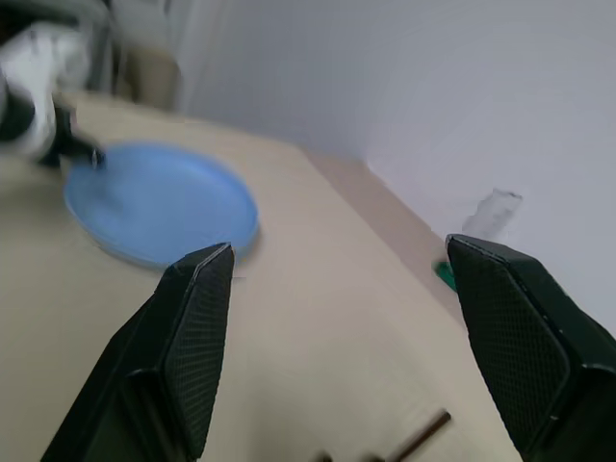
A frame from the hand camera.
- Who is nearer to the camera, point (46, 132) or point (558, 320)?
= point (558, 320)
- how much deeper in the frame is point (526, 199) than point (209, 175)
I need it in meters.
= 0.098
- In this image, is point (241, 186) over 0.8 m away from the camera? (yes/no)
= No
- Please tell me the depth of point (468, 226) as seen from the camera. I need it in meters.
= 0.647
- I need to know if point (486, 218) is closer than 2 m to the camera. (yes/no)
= Yes
